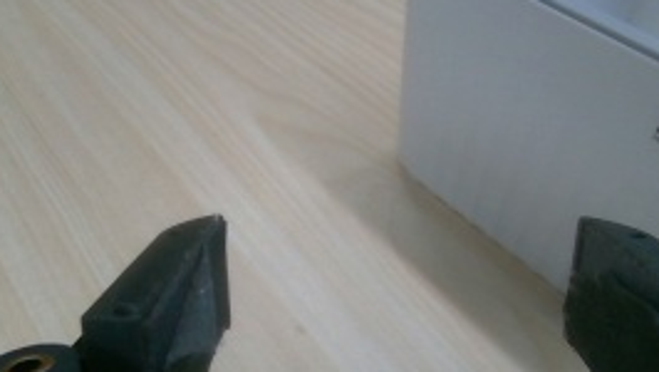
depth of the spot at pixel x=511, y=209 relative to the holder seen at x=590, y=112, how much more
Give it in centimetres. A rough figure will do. 5
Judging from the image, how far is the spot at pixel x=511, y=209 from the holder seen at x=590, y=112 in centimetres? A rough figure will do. 6
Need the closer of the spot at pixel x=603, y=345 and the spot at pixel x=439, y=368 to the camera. spot at pixel x=603, y=345
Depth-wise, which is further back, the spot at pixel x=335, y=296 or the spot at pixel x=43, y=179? spot at pixel x=43, y=179
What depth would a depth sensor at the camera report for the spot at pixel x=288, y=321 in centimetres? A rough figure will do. 21
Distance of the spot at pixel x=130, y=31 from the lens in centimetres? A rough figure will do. 33
